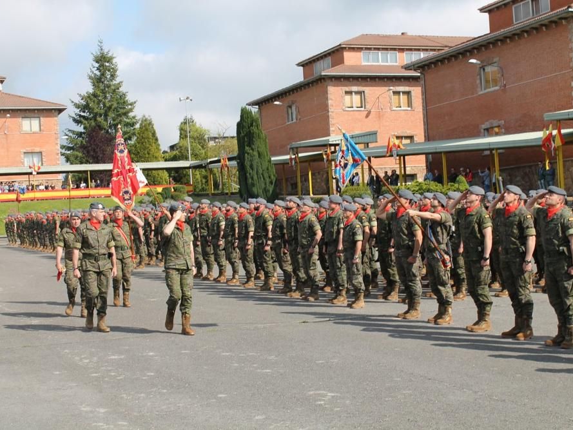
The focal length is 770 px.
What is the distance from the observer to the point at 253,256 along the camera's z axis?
1862cm

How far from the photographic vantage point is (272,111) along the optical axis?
64.9 m

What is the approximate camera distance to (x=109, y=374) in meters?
8.79

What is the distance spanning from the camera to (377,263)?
77.6 ft

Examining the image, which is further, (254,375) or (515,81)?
(515,81)

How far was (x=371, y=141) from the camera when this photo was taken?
4028 centimetres

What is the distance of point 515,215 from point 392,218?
158 inches

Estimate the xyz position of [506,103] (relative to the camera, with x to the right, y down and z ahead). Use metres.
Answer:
(11.97, -6.07, 42.06)

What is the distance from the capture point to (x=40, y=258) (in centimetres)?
3183

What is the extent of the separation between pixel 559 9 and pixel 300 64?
102ft

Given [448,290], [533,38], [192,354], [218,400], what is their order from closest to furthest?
1. [218,400]
2. [192,354]
3. [448,290]
4. [533,38]

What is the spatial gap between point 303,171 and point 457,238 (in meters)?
45.7

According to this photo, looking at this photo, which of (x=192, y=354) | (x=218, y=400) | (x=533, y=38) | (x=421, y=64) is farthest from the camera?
(x=421, y=64)

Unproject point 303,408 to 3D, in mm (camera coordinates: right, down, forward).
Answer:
(157, 1750, 6978)

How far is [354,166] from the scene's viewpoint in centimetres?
1517

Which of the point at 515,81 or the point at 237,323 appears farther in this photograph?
the point at 515,81

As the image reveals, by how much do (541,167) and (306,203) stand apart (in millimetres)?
19302

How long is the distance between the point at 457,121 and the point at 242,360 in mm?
39387

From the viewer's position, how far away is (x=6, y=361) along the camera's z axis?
9.80 metres

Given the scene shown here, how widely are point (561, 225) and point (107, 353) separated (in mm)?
6007

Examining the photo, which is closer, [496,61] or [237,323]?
[237,323]

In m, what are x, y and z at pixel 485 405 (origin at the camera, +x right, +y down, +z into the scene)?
(1.77, 1.70, 6.90)

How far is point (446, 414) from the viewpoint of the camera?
6.64 m
